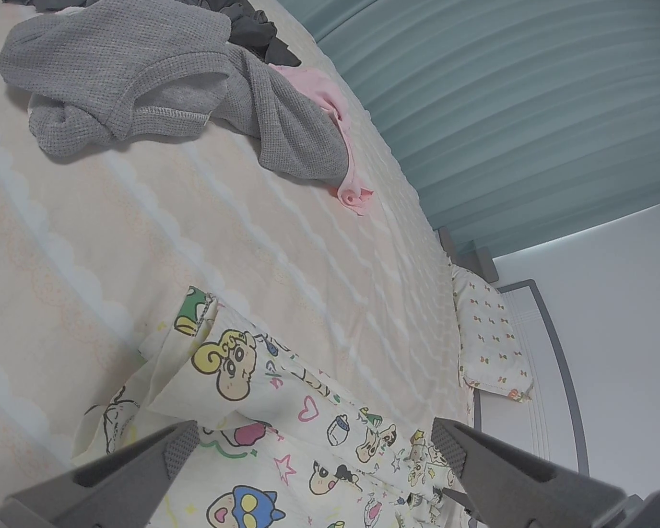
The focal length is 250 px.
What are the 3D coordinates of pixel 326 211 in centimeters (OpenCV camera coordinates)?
(-0.4, -8.0, 37.8)

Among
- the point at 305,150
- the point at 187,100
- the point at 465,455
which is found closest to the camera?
the point at 465,455

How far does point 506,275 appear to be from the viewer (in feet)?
4.75

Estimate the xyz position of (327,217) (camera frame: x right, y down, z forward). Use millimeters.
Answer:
(-3, -70, 373)

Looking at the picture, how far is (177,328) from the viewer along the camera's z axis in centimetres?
13.1

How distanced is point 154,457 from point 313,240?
283 mm

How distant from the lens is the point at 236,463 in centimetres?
12.3

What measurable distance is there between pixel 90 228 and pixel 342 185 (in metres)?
0.33

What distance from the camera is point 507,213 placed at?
1.39 metres

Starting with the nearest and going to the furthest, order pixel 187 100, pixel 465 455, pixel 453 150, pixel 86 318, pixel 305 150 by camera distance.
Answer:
pixel 465 455
pixel 86 318
pixel 187 100
pixel 305 150
pixel 453 150

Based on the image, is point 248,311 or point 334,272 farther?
point 334,272

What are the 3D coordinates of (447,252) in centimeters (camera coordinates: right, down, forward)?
(73.3, -8.9, 148.8)

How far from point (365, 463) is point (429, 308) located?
54.9cm

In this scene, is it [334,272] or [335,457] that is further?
[334,272]

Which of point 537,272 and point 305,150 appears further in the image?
point 537,272

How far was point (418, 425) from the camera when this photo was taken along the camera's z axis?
1.255ft

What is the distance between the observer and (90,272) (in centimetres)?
11.4

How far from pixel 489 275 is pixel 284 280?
159.5 cm

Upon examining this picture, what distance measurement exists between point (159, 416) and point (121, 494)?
0.09 m

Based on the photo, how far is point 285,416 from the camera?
0.15 metres

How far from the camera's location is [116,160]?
0.492 feet

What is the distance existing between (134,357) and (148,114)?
0.618 ft

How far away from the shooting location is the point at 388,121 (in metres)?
1.23
